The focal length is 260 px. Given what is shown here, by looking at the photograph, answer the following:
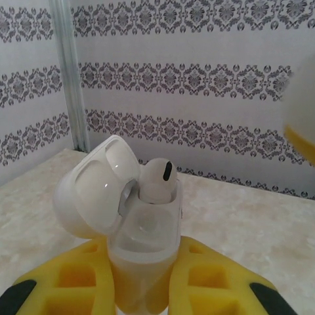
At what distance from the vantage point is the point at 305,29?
18.78 inches

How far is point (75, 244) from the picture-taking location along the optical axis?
417mm

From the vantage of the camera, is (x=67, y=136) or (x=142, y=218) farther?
(x=67, y=136)

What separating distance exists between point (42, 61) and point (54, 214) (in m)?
0.401

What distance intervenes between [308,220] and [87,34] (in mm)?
648

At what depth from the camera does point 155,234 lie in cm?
7.9

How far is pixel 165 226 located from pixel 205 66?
1.799ft

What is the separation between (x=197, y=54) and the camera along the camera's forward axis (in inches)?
22.41

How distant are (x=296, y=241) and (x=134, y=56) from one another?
20.29 inches

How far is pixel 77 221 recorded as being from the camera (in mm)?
65

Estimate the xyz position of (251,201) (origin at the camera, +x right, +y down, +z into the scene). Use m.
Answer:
(0.185, 0.086, 0.521)

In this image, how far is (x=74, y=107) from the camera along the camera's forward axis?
0.752 m

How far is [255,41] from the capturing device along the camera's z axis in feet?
1.691

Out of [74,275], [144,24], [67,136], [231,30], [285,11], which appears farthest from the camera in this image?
[67,136]

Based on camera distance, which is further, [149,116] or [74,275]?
[149,116]

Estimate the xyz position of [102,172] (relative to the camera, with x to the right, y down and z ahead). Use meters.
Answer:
(-0.019, 0.005, 0.086)

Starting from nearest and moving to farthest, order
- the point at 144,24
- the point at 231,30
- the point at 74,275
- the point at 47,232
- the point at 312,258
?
the point at 74,275 < the point at 312,258 < the point at 47,232 < the point at 231,30 < the point at 144,24

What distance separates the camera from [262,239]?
42.7 cm

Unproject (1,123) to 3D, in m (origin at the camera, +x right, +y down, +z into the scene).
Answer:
(-0.360, -0.078, 0.568)

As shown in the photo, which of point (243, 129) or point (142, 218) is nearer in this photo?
point (142, 218)

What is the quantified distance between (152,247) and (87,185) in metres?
0.026

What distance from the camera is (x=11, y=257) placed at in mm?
390

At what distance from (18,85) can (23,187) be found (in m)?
0.243
